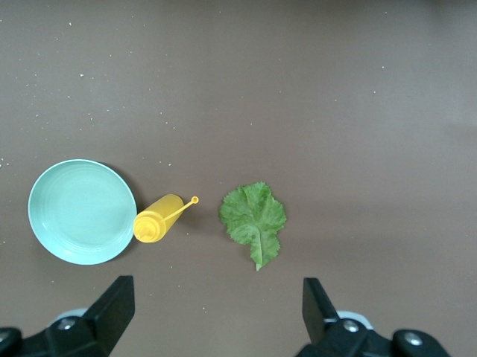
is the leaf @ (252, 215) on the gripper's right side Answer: Yes
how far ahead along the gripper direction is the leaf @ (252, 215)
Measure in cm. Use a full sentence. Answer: Along where the gripper points, the separation between its tips and the leaf @ (252, 215) is 37.5 centimeters.
